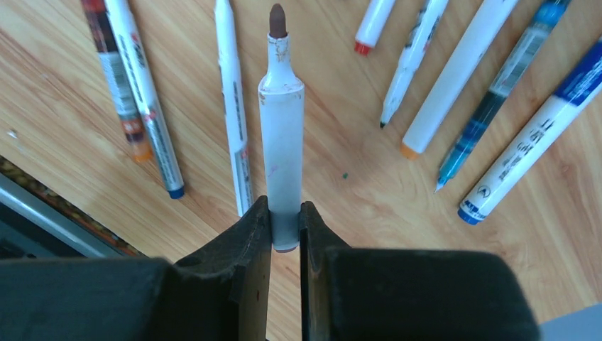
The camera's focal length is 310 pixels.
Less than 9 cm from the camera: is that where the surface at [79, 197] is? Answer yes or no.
No.

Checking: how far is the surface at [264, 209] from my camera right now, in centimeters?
12.4 cm.

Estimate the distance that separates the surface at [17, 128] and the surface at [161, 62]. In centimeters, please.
9.7 cm.

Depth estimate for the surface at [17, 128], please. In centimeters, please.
16.9 cm.

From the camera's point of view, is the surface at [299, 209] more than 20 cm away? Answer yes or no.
No.

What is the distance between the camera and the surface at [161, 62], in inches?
5.9 in.

